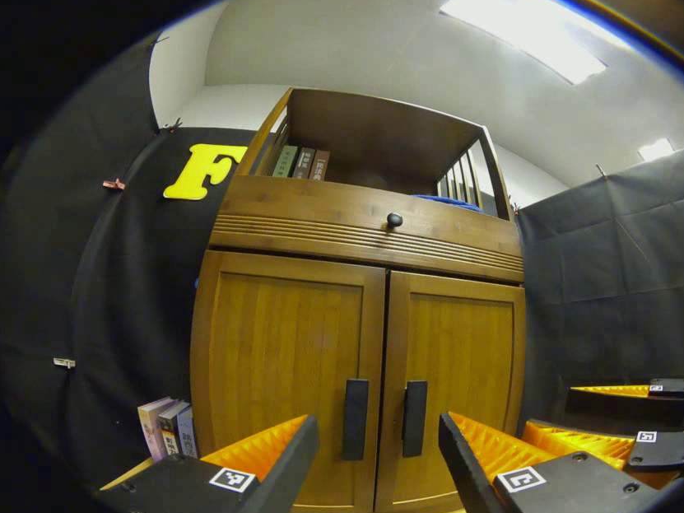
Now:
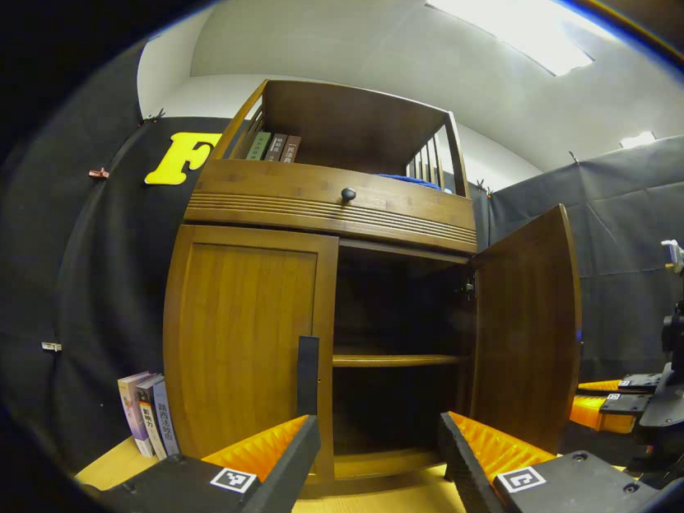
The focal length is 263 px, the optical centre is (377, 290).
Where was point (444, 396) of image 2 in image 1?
hidden
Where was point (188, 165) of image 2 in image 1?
[209, 179]
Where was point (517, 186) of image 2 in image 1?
[544, 202]
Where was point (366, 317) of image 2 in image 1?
hidden
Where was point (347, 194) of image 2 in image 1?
[393, 220]
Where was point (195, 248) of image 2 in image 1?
[224, 278]
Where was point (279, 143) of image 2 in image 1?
[307, 158]
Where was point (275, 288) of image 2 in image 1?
[317, 325]
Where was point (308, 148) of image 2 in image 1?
[336, 164]
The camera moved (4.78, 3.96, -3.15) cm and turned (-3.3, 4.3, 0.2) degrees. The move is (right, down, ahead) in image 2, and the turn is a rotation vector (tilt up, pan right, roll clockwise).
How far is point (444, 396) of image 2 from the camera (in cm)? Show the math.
Match in image 1: hidden, so can't triangulate
Estimated depth ≈ 55.9 cm
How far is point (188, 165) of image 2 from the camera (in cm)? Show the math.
Match in image 1: (209, 179)
Lens distortion: too large to triangulate
Estimated depth ≈ 71.6 cm
